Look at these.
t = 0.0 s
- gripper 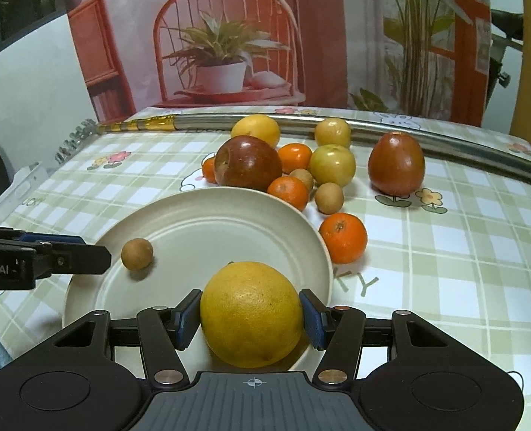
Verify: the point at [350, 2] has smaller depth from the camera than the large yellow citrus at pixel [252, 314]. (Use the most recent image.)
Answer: No
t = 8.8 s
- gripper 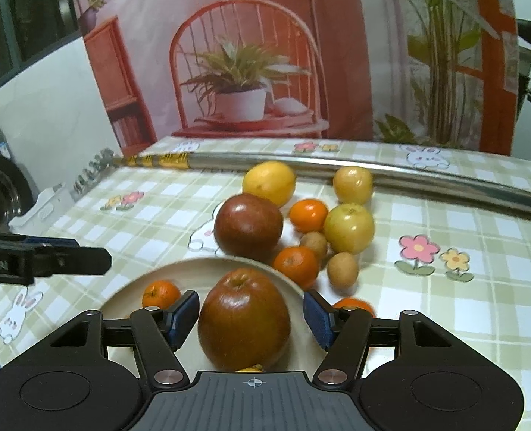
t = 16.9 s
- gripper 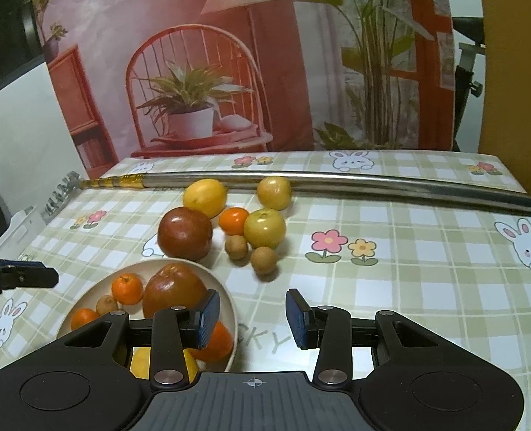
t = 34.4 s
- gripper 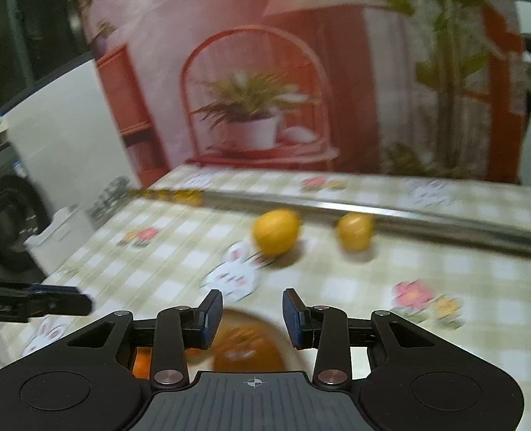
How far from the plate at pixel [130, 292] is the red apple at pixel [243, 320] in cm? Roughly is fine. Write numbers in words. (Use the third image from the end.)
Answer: Fifteen centimetres
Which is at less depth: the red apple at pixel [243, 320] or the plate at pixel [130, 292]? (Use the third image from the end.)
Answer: The red apple
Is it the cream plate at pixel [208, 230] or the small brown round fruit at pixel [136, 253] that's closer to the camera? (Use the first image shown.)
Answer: The small brown round fruit
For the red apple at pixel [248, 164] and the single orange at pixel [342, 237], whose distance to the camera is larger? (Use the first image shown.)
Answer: The red apple
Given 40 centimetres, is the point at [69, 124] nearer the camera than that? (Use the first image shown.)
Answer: No
